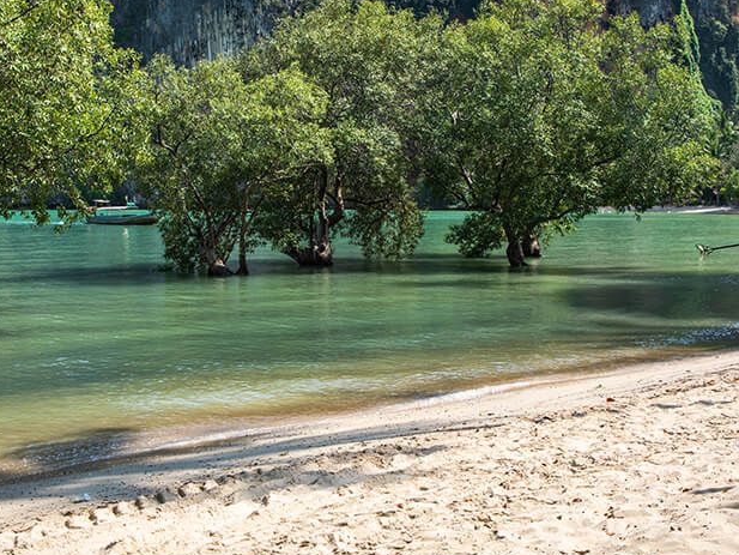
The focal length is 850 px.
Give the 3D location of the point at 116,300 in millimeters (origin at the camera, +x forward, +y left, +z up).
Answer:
(25355, 7667, -690)

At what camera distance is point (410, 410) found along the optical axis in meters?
10.7

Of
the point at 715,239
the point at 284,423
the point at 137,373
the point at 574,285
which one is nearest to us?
the point at 284,423

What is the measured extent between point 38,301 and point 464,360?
15.6m

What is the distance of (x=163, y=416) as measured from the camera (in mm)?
10932

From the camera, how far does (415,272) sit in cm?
3318

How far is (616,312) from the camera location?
21561 mm

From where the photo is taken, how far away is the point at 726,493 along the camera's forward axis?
567 cm

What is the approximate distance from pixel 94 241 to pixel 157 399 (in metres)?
52.3

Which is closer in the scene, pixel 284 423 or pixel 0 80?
pixel 284 423

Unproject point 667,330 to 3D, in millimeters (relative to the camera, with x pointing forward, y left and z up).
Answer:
(18531, -6353, -1109)

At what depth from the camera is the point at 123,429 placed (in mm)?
10213

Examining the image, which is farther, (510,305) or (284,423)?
(510,305)

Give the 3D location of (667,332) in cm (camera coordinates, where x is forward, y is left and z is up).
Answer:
(1816, -623, -114)

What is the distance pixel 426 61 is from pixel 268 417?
2808cm

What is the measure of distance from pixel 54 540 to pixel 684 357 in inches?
472

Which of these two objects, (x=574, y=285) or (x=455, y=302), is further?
(x=574, y=285)

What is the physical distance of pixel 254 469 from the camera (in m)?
7.19

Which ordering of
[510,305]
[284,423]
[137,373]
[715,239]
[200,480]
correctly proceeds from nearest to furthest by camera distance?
[200,480]
[284,423]
[137,373]
[510,305]
[715,239]

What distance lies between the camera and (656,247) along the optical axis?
164 feet

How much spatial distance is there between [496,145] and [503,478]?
26.8 m

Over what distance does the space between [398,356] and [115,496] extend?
889 cm

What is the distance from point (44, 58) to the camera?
1525 cm
